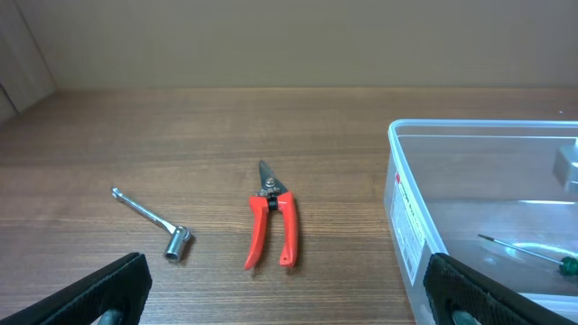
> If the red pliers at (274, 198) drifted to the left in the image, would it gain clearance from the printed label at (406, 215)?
yes
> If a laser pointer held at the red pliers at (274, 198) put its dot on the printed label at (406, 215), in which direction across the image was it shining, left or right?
right
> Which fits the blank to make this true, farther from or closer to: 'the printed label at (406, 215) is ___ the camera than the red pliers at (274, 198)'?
closer to
